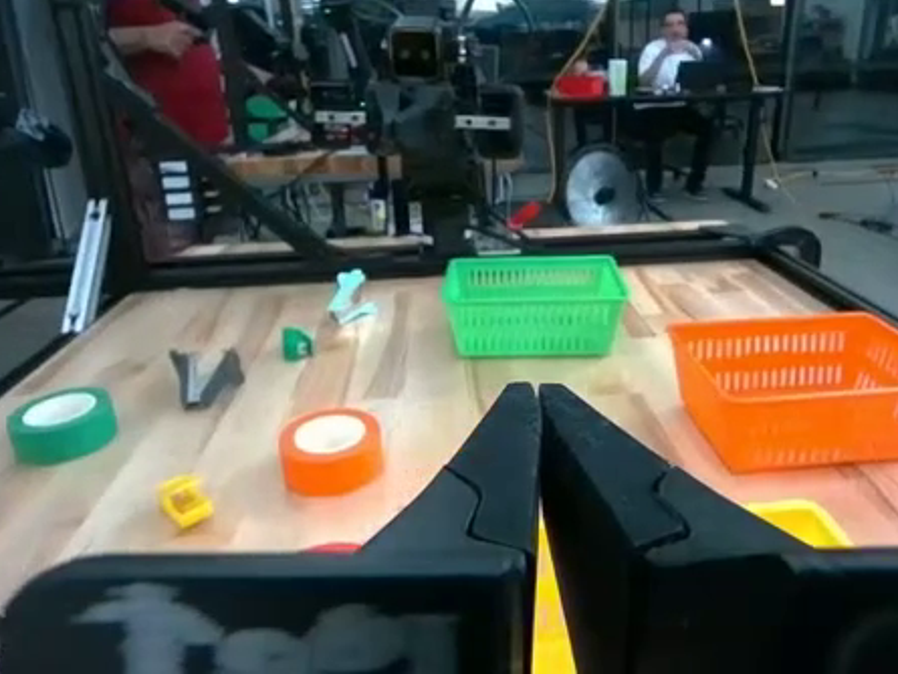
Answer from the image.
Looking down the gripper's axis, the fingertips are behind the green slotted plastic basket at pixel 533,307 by 39.5 cm.
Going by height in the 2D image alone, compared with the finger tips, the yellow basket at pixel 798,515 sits lower.
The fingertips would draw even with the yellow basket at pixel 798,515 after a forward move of 12.7 cm.
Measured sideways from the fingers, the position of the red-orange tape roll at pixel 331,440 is 10.6 cm to the left.
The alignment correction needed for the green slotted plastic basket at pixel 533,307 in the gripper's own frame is 2.6 cm to the right and 12.6 cm down.
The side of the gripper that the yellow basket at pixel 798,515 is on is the right.
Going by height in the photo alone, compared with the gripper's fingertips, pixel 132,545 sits lower.
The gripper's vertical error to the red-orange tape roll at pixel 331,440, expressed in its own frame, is 16.2 cm down.
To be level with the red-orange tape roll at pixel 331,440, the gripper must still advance 25.5 cm.
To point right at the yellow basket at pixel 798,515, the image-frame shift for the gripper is down.
